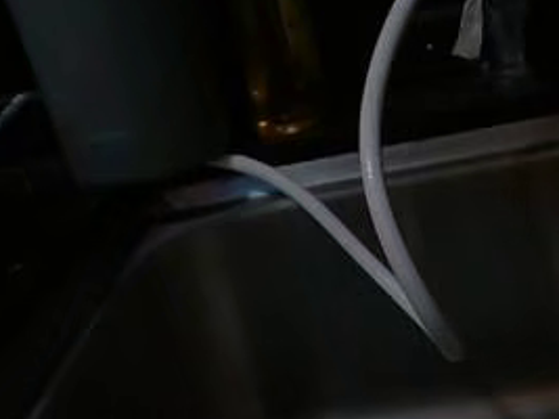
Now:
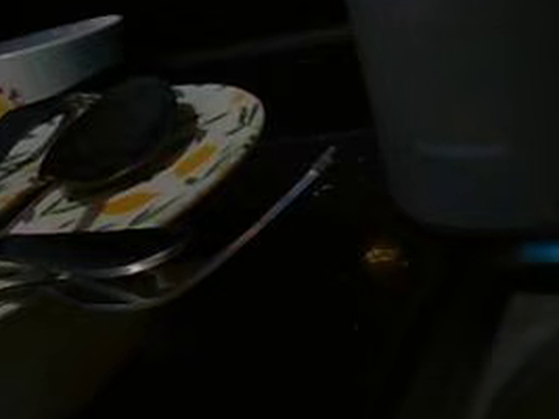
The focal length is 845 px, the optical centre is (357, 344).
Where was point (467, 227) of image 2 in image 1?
[117, 182]
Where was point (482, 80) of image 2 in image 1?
[111, 98]
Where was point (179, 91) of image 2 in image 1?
out of view
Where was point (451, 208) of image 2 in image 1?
[106, 173]
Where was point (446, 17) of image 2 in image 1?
[87, 65]
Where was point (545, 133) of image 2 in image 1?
[149, 124]
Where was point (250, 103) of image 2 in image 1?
out of view
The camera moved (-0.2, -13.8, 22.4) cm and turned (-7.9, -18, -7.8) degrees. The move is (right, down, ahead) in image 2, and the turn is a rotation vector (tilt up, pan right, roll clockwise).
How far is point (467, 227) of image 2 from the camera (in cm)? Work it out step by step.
In image 1: (117, 182)
Lens distortion: small
With the camera's turn undone = (117, 182) rotated by (7.9, 18, 7.8) degrees = (417, 51)
Shift in y = 51 - 227 = -176 px
Pixels from centre = 51 - 344 = -293 px
Depth = (focal length · move down - pixels from centre · move ahead) / shift = (845 · (-13.8) - (-293) · 22.4) / (-176) = (-11661 - (-6563.2)) / (-176) = -5097.8 / (-176) = 29.0 cm
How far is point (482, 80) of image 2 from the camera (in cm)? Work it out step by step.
In image 1: (111, 98)
Lens distortion: small
With the camera's turn undone = (111, 98) rotated by (7.9, 18, 7.8) degrees = (421, -38)
Shift in y = -38 - 80 = -118 px
Pixels from centre = -38 - 344 = -382 px
Depth = (focal length · move down - pixels from centre · move ahead) / shift = (845 · (-13.8) - (-382) · 22.4) / (-118) = (-11661 - (-8556.8)) / (-118) = -3104.2 / (-118) = 26.3 cm
